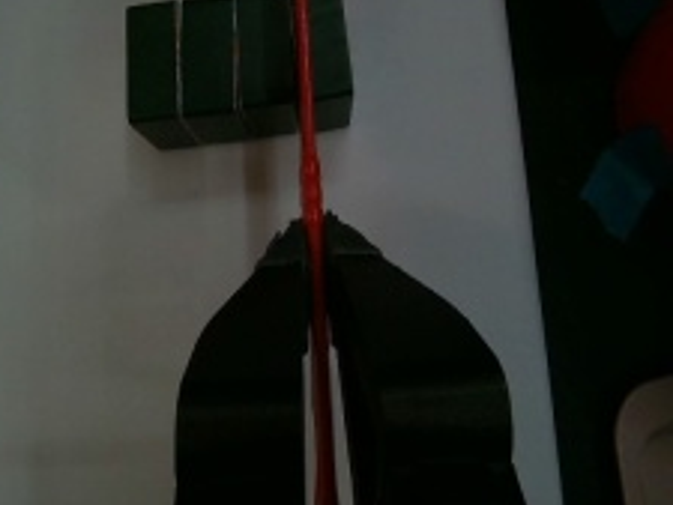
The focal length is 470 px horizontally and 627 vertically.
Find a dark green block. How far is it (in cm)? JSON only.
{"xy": [151, 46], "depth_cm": 18.6}
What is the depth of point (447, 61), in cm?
20.9
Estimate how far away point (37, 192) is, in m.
0.21
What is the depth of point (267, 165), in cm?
20.9
